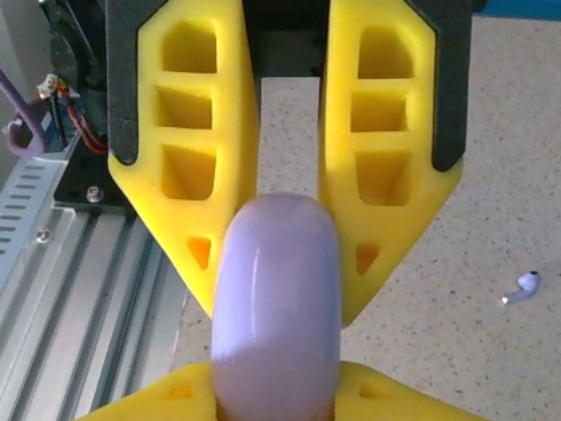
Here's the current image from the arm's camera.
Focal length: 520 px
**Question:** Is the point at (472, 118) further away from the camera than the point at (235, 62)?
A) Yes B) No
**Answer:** A) Yes

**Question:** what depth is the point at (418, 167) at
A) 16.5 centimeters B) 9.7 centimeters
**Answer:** B) 9.7 centimeters

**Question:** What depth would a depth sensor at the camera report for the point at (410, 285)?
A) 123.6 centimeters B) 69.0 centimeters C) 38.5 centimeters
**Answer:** C) 38.5 centimeters

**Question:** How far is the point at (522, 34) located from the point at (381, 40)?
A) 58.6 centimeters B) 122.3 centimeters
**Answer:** A) 58.6 centimeters

